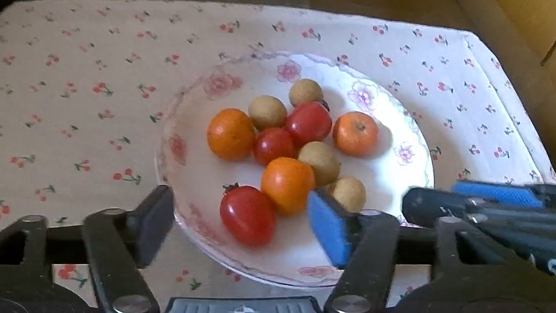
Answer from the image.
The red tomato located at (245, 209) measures 32 mm across.
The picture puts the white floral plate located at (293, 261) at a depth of 204 mm.
